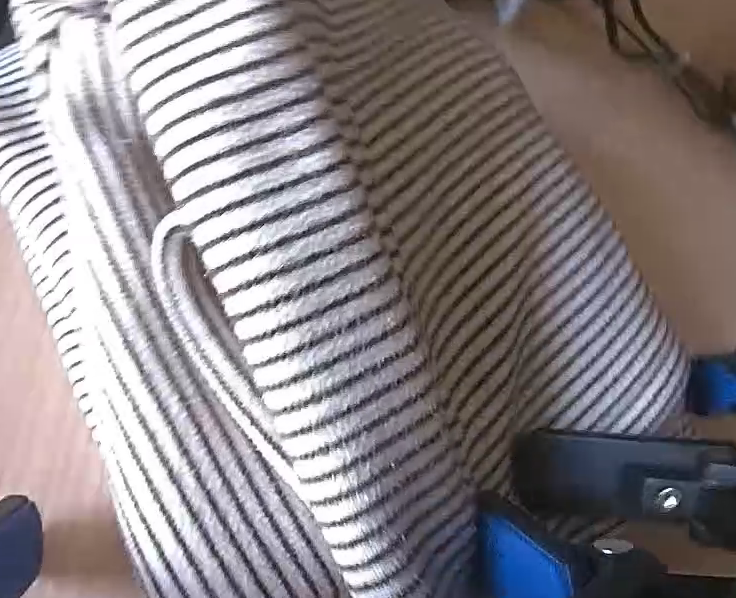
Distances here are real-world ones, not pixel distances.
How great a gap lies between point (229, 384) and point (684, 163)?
44.1 cm

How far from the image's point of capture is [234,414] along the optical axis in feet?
0.483

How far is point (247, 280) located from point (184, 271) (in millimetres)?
18

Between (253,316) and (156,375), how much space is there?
26 millimetres

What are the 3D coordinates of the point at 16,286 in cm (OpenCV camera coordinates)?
(-9.6, -0.4, 19.3)

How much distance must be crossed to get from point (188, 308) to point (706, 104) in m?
0.553

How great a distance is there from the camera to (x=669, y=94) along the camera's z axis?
1.822ft

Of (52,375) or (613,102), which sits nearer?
(52,375)

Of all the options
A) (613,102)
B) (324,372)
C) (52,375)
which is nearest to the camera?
(324,372)

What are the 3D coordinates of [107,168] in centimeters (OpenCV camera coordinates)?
(-5.2, -2.7, 14.7)

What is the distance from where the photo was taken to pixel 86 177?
0.480 feet

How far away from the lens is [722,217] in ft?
1.558

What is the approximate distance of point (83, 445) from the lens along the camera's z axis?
177 millimetres

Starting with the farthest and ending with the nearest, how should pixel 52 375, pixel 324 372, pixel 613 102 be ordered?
pixel 613 102 > pixel 52 375 > pixel 324 372

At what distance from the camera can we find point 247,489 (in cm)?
14.8

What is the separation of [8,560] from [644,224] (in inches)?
14.68

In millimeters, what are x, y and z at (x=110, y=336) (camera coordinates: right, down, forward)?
(-51, 7, 146)

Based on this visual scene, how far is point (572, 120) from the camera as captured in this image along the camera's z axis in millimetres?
434

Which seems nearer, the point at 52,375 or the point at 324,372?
the point at 324,372

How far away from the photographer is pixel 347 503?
0.457 ft

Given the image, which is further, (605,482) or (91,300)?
(605,482)

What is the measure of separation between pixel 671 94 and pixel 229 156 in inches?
20.56

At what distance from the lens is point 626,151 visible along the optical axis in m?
0.450
